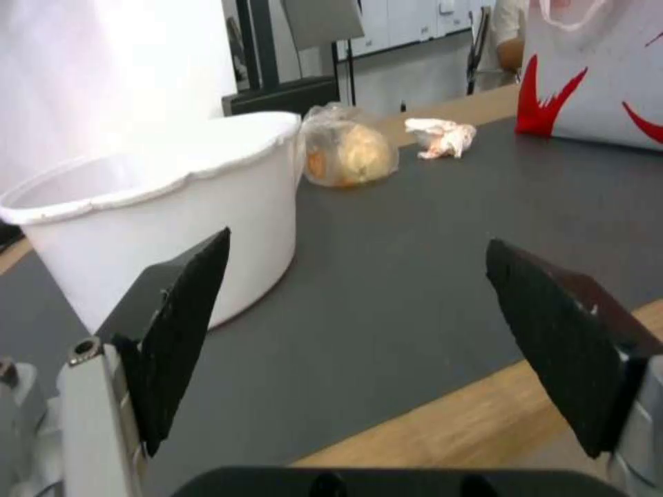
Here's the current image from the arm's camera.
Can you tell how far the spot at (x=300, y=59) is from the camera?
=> 271.6 centimeters
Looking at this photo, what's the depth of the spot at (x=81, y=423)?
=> 6.2 centimeters
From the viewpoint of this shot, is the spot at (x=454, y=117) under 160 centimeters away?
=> yes
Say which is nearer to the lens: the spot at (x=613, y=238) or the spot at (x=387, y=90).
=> the spot at (x=613, y=238)
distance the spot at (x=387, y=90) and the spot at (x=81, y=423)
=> 332.5 centimeters
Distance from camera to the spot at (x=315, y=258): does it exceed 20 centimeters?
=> yes
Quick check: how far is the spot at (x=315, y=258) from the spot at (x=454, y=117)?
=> 48.1 centimeters
